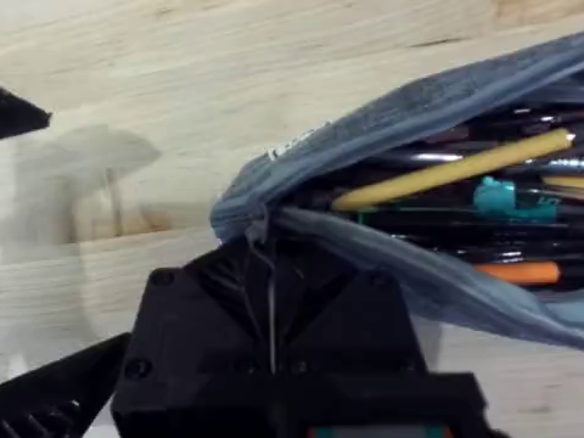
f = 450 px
[request] What's the z-distance of the open bag at (447, 110) from the camera?
[reply] 17.5 cm
[request] What's the z-distance of the spot at pixel (537, 128) from the camera?
[reply] 21.6 cm
[request] What's the z-distance of the spot at pixel (45, 51) from the camera?
[reply] 30.0 cm
[request] What's the z-distance of the spot at pixel (548, 259) from the camera?
[reply] 22.1 cm
